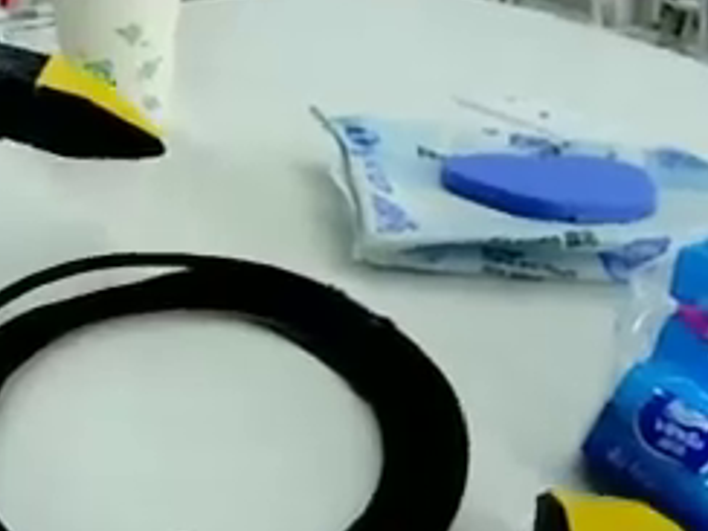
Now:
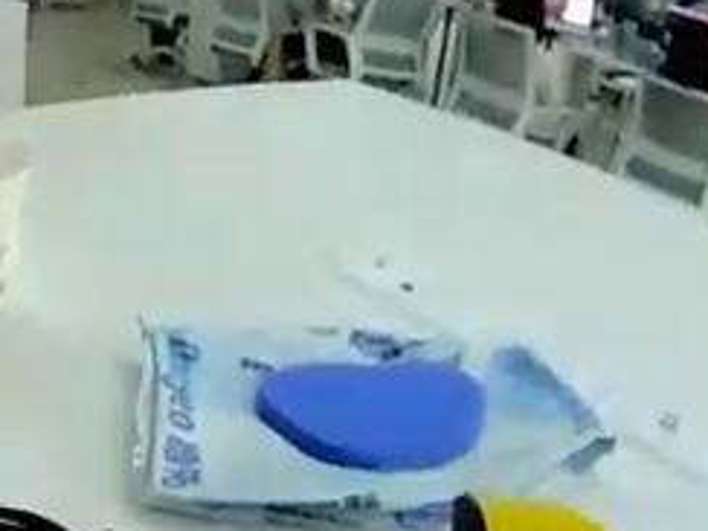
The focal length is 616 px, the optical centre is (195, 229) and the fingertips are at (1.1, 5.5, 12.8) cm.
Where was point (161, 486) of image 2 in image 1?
[377, 234]
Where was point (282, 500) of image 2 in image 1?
[502, 238]
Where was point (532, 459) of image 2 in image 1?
out of view
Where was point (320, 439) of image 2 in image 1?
[518, 194]
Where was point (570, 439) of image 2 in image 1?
out of view
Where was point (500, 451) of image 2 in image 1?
[679, 212]
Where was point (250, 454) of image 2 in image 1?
[454, 211]
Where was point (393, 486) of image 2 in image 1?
[597, 229]
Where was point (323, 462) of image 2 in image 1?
[524, 217]
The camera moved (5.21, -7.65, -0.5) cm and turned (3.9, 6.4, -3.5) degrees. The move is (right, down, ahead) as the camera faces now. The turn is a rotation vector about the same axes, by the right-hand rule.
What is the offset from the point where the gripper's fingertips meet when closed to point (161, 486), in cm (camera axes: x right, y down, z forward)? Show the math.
Same point in image 1: (377, 234)
Lens distortion: too large to triangulate
Estimated depth ≈ 21.4 cm
Right of the camera ≈ -1.3 cm
Down from the camera ≈ 9.5 cm
Offset = (right, down, depth) - fingertips = (-1.3, 9.5, 21.4) - (1.1, 5.5, 12.8) = (-2.4, 4.0, 8.6) cm
Between the fingers? no
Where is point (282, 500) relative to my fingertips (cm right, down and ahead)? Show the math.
Same point in image 1: (502, 238)
Lens distortion: too large to triangulate
Estimated depth ≈ 20.8 cm
Right of the camera ≈ 3.2 cm
Down from the camera ≈ 9.9 cm
Offset = (right, down, depth) - fingertips = (3.2, 9.9, 20.8) - (1.1, 5.5, 12.8) = (2.1, 4.4, 8.0) cm
Between the fingers? no
